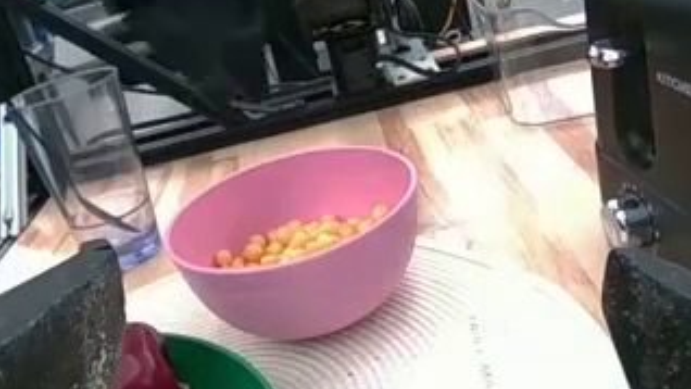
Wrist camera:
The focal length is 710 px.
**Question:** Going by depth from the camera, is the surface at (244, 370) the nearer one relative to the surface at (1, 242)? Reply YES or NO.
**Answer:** YES

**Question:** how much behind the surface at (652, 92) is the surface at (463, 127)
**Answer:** 33.3 centimetres

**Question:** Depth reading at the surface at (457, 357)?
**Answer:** 36.8 centimetres

